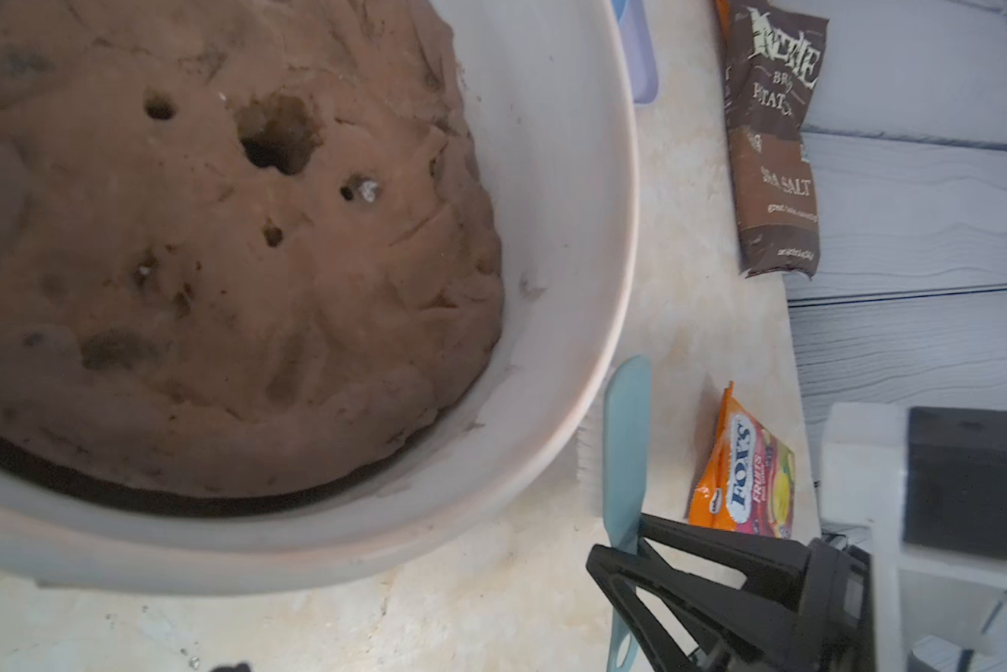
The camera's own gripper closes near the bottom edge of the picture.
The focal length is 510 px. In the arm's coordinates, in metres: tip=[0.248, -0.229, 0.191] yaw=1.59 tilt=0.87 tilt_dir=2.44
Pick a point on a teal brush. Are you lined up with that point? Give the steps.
Teal brush: pixel (617, 422)
Spot straight below the gripper: (338, 601)
Gap right in the image ≈ 0.102 m
Gap up in the image ≈ 0.049 m
Image right, in the arm's axes = (cos(yaw), sin(yaw)) = (cos(1.59), sin(1.59)) = (-0.019, 1.000)
Image up, in the arm's axes = (-sin(yaw), cos(yaw)) = (-1.000, -0.019)
Move = gap right * image right + gap up * image up = 0.102 * (-0.019, 1.000) + 0.049 * (-1.000, -0.019) = (-0.051, 0.101) m
Target = tip + move = (0.248, -0.229) + (-0.051, 0.101) = (0.197, -0.128) m
Length of the move = sqrt((-0.051)^2 + 0.101^2) = 0.113 m
Lined up (within 0.02 m)? 0.113 >= 0.02, so no
